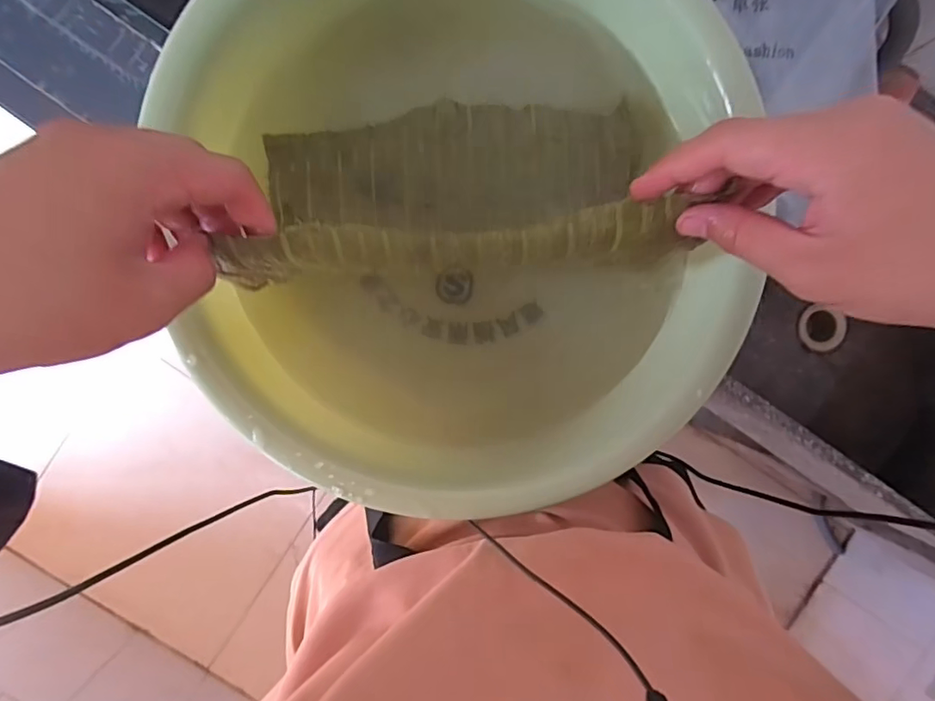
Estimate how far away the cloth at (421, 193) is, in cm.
29.5
